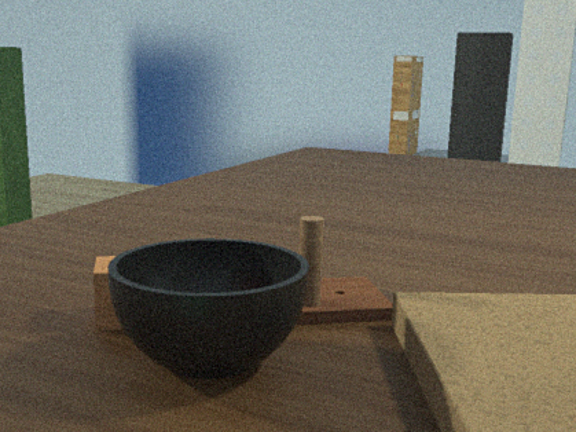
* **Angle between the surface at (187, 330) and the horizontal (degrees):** 78
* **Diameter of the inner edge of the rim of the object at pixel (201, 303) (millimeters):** 96
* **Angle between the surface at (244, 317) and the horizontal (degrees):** 85
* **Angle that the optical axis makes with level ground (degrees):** 13
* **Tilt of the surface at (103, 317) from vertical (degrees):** 0
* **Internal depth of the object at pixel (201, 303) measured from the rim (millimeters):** 51
